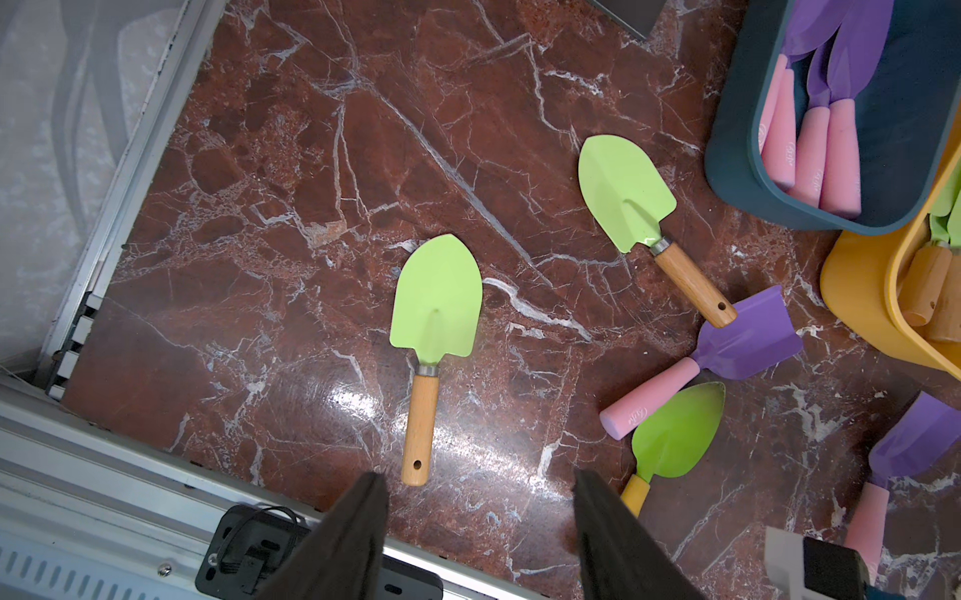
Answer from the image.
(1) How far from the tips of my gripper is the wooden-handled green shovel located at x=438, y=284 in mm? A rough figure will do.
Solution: ~205 millimeters
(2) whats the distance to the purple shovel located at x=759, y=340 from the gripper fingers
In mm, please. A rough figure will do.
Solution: ~352 millimeters
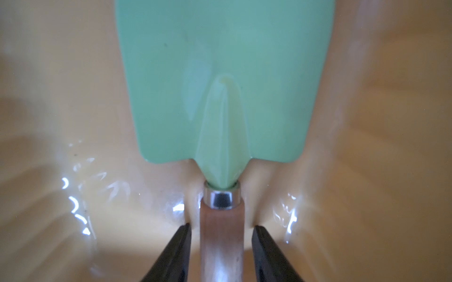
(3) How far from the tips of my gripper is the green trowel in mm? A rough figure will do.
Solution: ~86 millimeters
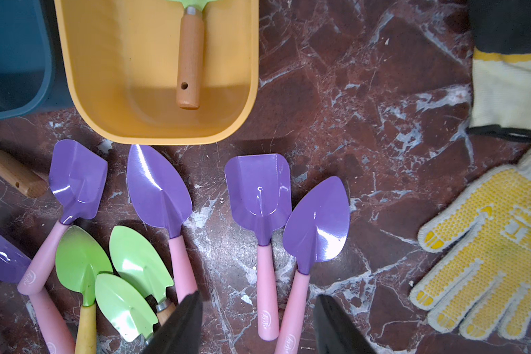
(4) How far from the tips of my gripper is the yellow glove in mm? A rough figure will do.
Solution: ~302 millimeters
